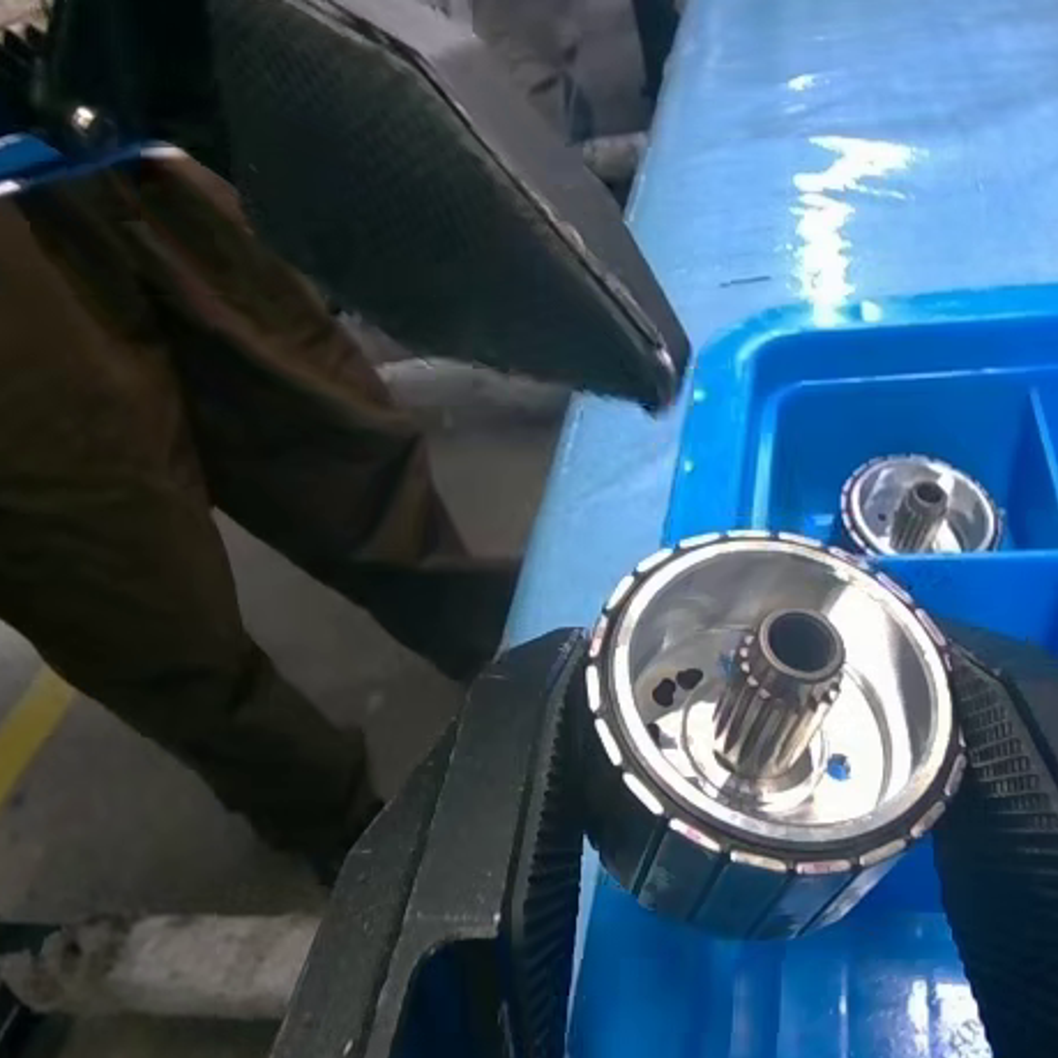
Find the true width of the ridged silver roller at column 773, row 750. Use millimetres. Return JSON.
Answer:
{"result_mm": 32}
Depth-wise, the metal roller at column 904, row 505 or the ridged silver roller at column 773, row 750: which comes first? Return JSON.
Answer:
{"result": "ridged silver roller"}
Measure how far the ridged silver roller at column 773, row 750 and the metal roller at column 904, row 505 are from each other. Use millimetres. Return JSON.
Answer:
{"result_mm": 105}
